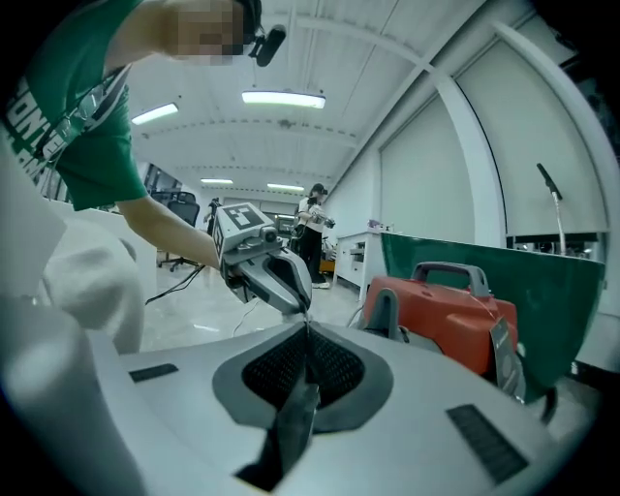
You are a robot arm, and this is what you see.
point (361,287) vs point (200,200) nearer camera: Point (361,287)
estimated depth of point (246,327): 74 cm
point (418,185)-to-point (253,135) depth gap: 111 cm
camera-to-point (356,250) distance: 153 cm
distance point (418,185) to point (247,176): 461 cm
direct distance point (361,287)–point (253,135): 359 cm
